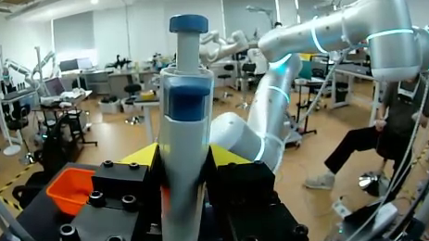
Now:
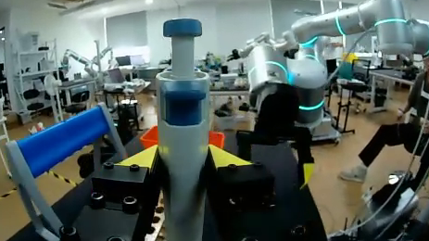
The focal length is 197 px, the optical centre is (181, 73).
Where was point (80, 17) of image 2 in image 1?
[26, 20]
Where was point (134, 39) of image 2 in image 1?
[82, 41]
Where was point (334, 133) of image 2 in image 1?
[294, 135]
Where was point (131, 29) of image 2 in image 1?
[78, 31]
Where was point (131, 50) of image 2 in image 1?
[78, 53]
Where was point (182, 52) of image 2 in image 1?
moved
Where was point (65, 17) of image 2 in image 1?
[11, 21]
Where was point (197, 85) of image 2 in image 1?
moved
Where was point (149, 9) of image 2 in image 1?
[95, 9]
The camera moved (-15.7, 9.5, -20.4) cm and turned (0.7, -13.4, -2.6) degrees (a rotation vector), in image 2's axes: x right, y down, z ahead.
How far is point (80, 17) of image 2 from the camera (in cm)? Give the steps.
Same point in image 1: (26, 20)
Lens distortion: too large to triangulate
Estimated depth ≈ 543.8 cm
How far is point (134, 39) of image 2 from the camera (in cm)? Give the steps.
Same point in image 1: (82, 41)
Lens distortion: too large to triangulate
Estimated depth ≈ 596.0 cm
